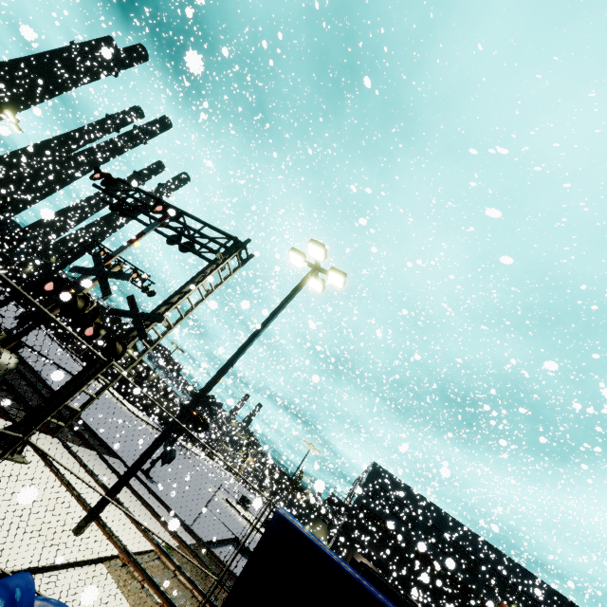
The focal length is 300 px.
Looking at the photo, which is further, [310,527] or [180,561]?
[310,527]

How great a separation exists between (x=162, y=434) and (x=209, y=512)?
15.6 metres

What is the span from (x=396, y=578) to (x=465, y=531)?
36.1ft

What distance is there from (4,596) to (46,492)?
445 cm

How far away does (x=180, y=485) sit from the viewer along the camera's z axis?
20.5 m

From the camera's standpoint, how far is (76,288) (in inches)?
338

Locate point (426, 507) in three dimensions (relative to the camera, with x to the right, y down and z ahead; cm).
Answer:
(1662, 2765, 4106)

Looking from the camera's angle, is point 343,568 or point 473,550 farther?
point 473,550

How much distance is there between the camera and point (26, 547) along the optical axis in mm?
5328

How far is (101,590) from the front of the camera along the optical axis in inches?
240

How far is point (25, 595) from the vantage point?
13.6 ft

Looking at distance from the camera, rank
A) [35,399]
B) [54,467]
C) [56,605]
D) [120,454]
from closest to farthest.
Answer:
1. [56,605]
2. [54,467]
3. [35,399]
4. [120,454]

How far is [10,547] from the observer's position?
5074 millimetres

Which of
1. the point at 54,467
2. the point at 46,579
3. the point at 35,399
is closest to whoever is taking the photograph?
the point at 46,579

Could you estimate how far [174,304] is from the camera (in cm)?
959

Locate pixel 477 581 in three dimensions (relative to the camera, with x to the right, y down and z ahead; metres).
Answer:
(21.00, 33.59, 36.62)

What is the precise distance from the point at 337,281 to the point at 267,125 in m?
5.40

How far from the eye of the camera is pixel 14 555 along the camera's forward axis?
499 cm

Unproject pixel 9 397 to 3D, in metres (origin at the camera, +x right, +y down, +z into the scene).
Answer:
(-10.98, 3.52, 11.31)

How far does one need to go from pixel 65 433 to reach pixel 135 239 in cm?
921

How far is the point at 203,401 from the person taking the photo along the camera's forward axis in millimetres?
17969

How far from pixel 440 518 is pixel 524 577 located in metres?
10.5
